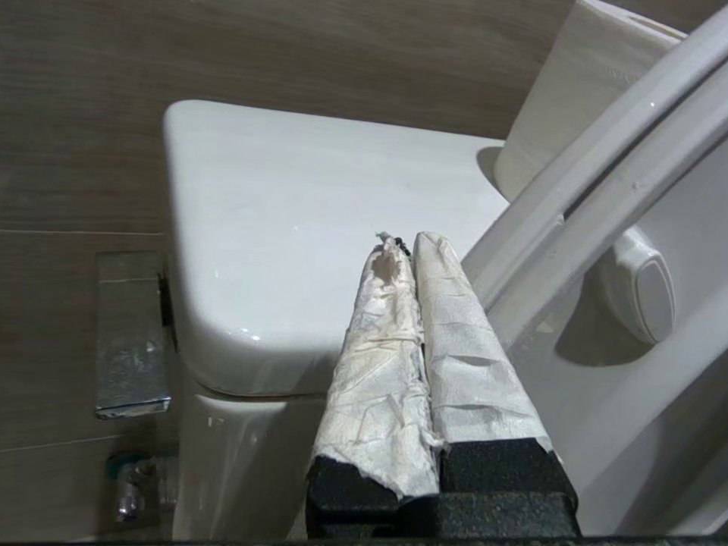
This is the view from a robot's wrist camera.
Q1. At which pixel can you see the cistern, and how far away, in centimeters?
A1. (302, 227), 19.9 cm

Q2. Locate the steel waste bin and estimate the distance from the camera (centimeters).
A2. There isn't a steel waste bin in this view.

